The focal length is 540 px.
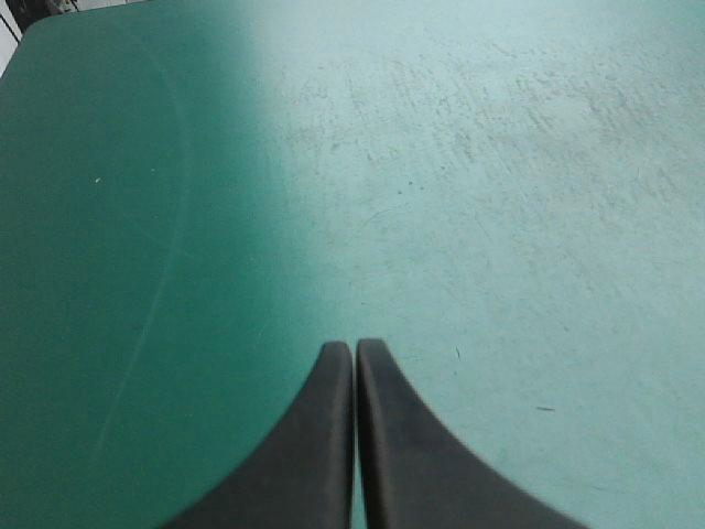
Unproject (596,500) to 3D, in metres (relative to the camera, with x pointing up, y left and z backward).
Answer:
(-0.119, -0.112, -0.248)

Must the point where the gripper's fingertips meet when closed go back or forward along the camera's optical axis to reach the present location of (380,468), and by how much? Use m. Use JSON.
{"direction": "back", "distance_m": 0.048}

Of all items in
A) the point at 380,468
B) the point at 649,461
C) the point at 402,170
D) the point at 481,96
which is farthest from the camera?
the point at 481,96

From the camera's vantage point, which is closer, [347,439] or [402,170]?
[347,439]

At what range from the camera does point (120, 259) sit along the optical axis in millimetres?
379

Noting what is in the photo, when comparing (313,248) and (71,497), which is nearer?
(71,497)

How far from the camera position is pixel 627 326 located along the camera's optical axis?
30.8cm

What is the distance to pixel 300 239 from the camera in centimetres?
37.8

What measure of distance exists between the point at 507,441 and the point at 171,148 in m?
0.35

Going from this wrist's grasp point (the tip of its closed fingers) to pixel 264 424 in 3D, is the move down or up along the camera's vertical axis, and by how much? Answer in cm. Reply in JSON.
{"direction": "down", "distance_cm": 6.7}

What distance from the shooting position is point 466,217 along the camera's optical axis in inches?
14.87

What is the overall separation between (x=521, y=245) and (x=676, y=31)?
330 millimetres

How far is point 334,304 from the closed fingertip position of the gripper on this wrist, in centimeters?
21.7

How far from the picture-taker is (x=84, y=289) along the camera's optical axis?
0.36 meters

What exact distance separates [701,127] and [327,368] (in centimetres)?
43.5

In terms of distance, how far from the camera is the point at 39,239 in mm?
401

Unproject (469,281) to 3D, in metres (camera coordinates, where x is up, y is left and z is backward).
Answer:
(-0.028, -0.076, -0.339)

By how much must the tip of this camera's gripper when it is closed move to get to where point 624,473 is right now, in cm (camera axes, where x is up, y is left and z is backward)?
(-7.8, -12.6, -13.5)

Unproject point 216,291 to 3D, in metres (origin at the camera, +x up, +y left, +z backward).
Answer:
(-0.035, 0.085, -0.351)

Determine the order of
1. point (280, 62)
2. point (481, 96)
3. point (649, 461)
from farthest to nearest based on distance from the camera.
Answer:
1. point (280, 62)
2. point (481, 96)
3. point (649, 461)

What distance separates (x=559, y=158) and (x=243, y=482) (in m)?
0.40

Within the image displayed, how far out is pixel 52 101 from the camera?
21.04 inches

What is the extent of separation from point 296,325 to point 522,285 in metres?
0.14

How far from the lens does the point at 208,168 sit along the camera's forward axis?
0.44 meters

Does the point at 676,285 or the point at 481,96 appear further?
the point at 481,96

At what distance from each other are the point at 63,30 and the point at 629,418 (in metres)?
0.69

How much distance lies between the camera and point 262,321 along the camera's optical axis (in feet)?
1.09
